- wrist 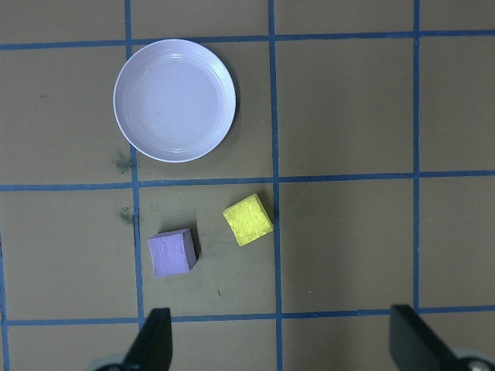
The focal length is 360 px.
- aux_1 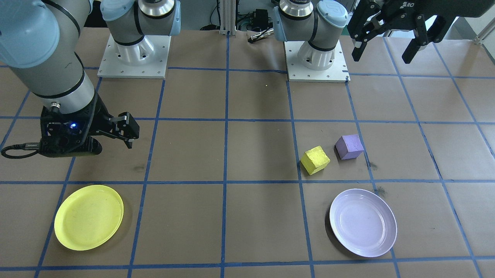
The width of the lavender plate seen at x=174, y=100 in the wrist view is 0.20 m.
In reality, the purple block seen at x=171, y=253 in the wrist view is 0.07 m wide.
